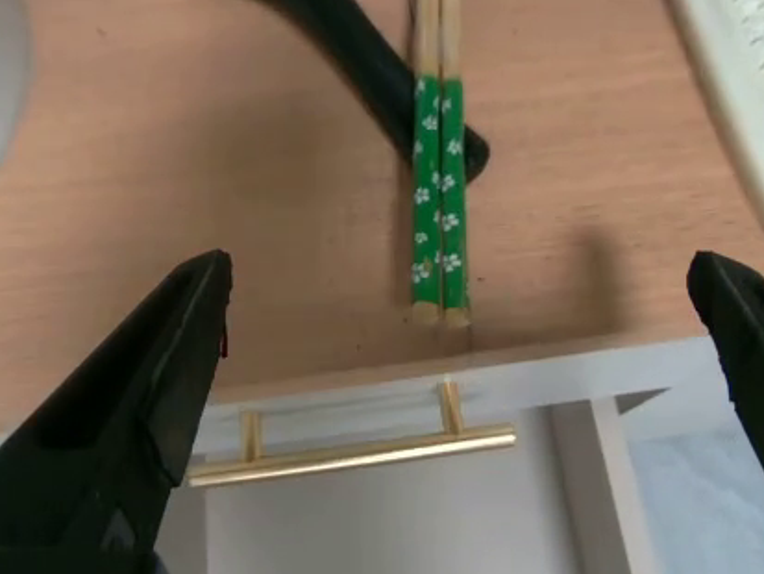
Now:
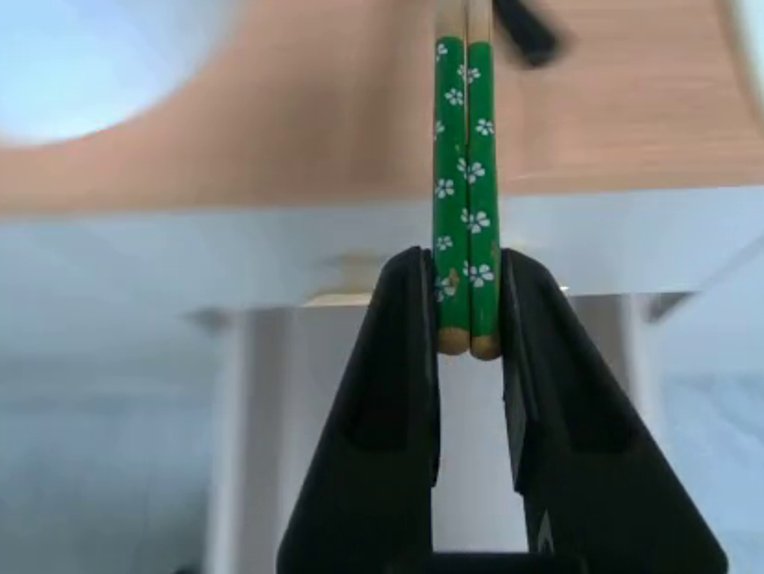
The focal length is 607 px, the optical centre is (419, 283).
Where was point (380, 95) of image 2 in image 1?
[242, 245]
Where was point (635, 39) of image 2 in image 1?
[595, 137]
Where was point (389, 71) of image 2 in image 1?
[255, 207]
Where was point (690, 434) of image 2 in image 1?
[670, 497]
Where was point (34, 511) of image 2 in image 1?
out of view
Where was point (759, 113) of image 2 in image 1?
out of view
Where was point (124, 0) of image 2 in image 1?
out of view
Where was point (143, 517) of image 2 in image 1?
out of view
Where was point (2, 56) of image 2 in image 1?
out of view
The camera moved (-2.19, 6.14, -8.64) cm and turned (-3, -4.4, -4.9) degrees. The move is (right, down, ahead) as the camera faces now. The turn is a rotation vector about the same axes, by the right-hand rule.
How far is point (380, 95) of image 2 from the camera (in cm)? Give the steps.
Match in image 1: (242, 245)
Lens distortion: small
Corrected for the turn = (242, 245) rotated by (3, 4.4, 4.9) degrees = (296, 201)
Disparity in y = 201 - 95 = 106 px
Pixels from centre = 201 - 283 = -82 px
Depth = (focal length * move down - pixels from centre * move ahead) / disparity = (607 * 6.14 - (-82) * (-8.64)) / 106 = (3726.98 - 708.48) / 106 = 3018.5 / 106 = 28.5 cm
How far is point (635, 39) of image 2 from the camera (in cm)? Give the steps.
Match in image 1: (595, 137)
Lens distortion: small
Corrected for the turn = (595, 137) rotated by (3, 4.4, 4.9) degrees = (663, 117)
Disparity in y = 117 - 39 = 78 px
Pixels from centre = 117 - 283 = -166 px
Depth = (focal length * move down - pixels from centre * move ahead) / disparity = (607 * 6.14 - (-166) * (-8.64)) / 78 = (3726.98 - 1434.24) / 78 = 2292.74 / 78 = 29.4 cm
